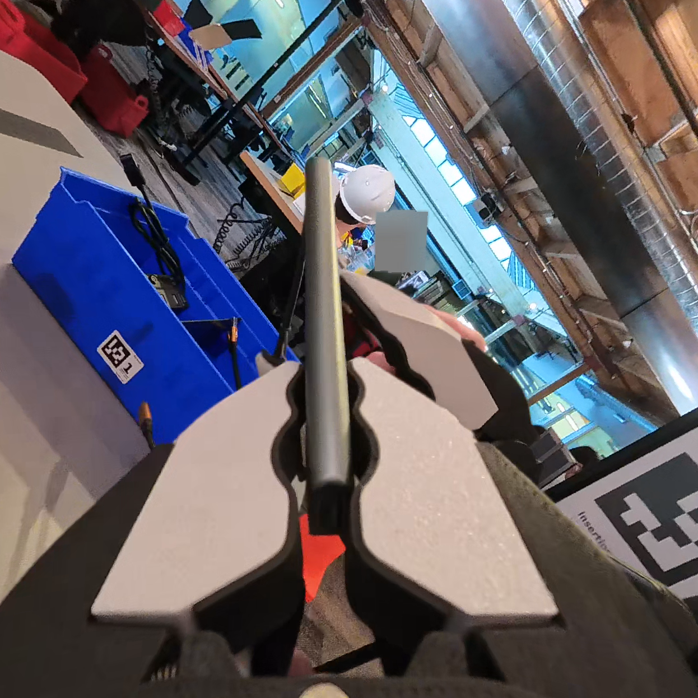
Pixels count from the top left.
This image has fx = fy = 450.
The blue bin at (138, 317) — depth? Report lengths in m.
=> 0.381 meters
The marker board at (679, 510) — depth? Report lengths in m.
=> 0.686 meters
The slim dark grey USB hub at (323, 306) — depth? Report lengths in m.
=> 0.122 meters
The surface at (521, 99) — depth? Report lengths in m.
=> 4.149 meters
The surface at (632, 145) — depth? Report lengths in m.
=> 3.695 meters
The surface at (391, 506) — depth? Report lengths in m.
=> 0.077 meters
